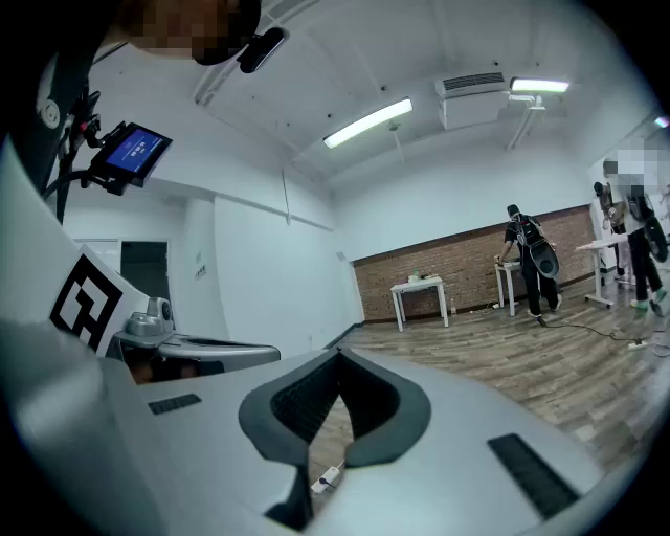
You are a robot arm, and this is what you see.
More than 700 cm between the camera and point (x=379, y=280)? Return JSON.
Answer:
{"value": false}
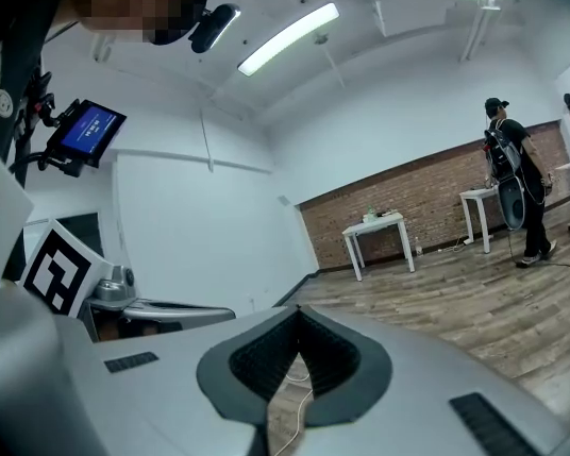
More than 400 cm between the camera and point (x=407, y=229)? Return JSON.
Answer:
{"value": false}
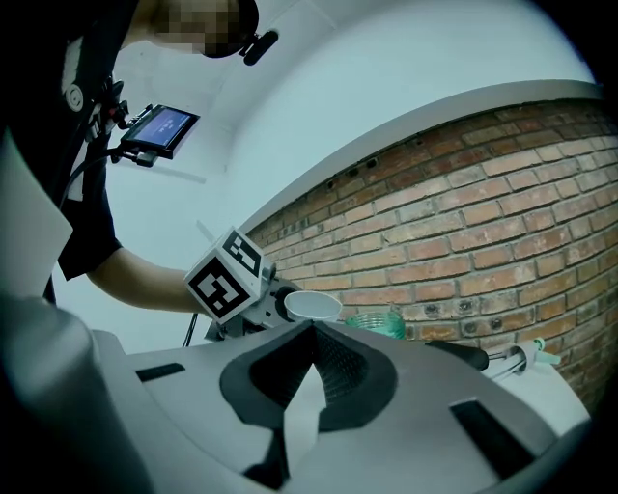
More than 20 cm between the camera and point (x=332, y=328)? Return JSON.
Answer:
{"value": false}
